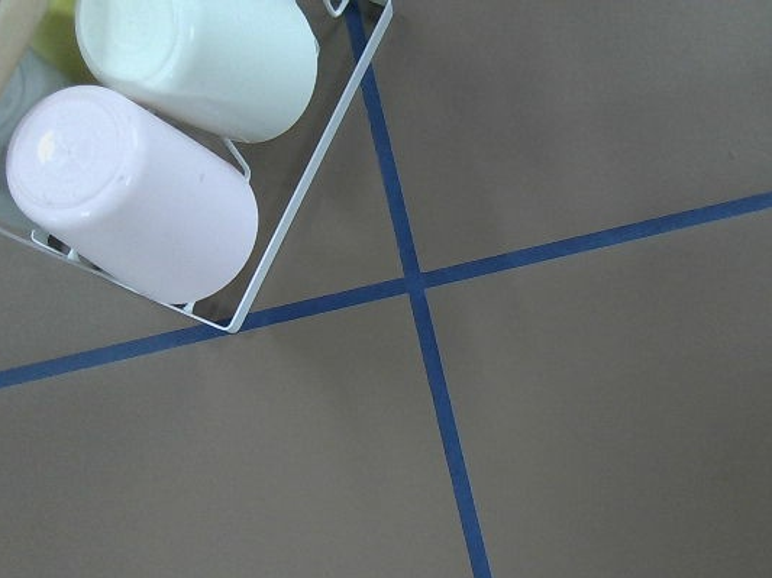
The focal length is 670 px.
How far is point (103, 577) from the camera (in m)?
0.394
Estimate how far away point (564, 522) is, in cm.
39.1
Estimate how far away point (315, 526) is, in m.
0.394
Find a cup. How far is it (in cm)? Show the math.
Position in the image: (107, 177)
Endpoints: (88, 258), (174, 129)
Size in the image = sqrt((174 - 88)**2 + (258 - 129)**2) = 155 px
Real size ~ 6.3 cm
Distance = focal length * real size / size in the image = 670 * 6.3 / 155 = 27.2 cm
